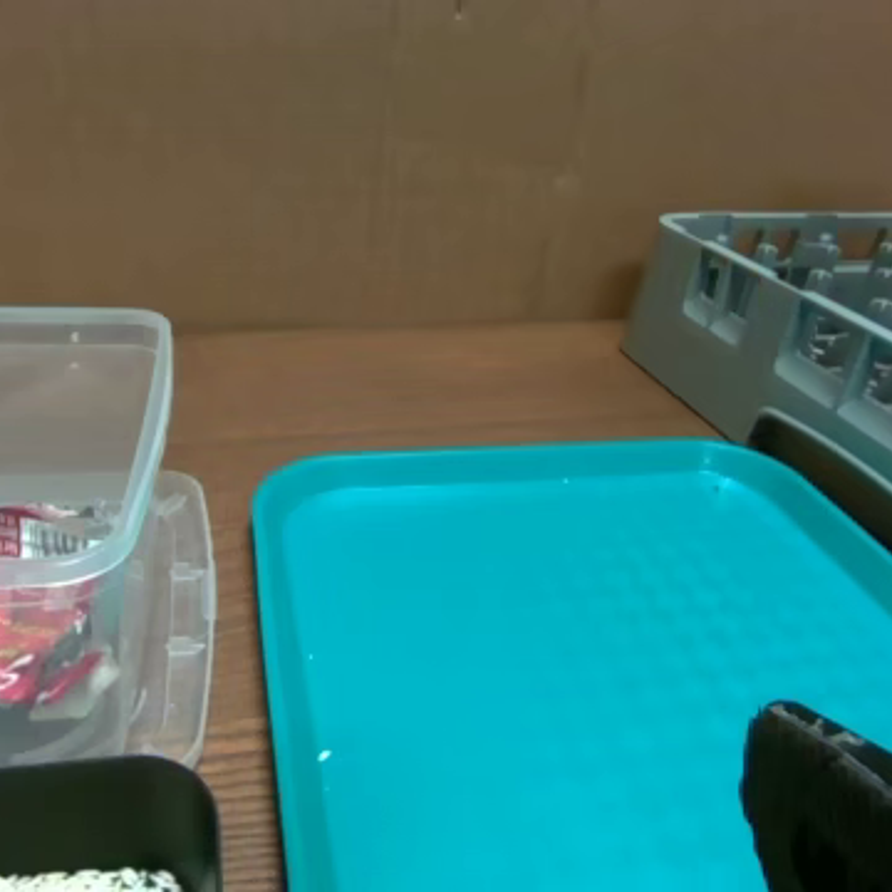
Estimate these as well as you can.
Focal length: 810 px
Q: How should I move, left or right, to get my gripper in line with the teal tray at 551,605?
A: Right
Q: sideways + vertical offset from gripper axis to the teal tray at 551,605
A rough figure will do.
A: 8 centimetres right and 15 centimetres down
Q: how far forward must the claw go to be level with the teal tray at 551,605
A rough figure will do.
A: 22 centimetres
